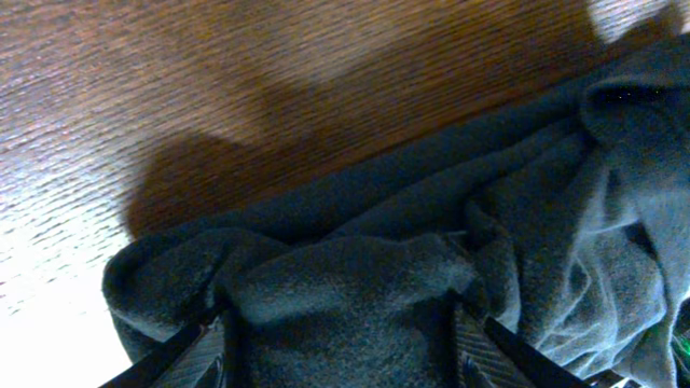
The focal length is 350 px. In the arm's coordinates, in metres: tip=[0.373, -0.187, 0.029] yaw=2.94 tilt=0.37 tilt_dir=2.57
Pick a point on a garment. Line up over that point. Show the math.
Garment: at (345, 291)
Spot straight below the gripper: (343, 318)
Gap right in the image ≈ -0.001 m
Gap up in the image ≈ 0.017 m
Image right, in the arm's axes = (cos(yaw), sin(yaw)) = (cos(2.94), sin(2.94)) = (-0.980, 0.200)
Image up, in the arm's axes = (-sin(yaw), cos(yaw)) = (-0.200, -0.980)
Move = gap right × image right + gap up × image up = -0.001 × (-0.980, 0.200) + 0.017 × (-0.200, -0.980) = (-0.002, -0.017) m
New position = tip + move = (0.373, -0.187) + (-0.002, -0.017) = (0.371, -0.204) m
Distance to move = √((-0.002)² + (-0.017)²) = 0.017 m
Lined up before moving (within 0.02 m)? 0.017 < 0.02, so yes
